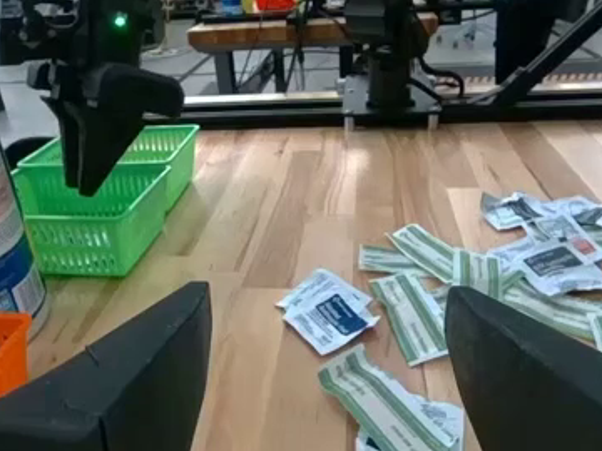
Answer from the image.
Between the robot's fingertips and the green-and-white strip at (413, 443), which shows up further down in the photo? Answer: the green-and-white strip at (413, 443)
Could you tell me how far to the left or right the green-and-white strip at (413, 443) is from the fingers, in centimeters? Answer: 5.2 centimeters to the right
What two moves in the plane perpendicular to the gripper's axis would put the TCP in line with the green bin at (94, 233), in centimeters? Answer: 15.9 centimeters to the left / 9.2 centimeters down
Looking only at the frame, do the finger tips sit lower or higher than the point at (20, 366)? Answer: higher
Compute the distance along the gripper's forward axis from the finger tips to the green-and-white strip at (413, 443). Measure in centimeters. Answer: about 12.3 centimeters
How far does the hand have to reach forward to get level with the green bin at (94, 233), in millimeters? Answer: about 287 millimeters
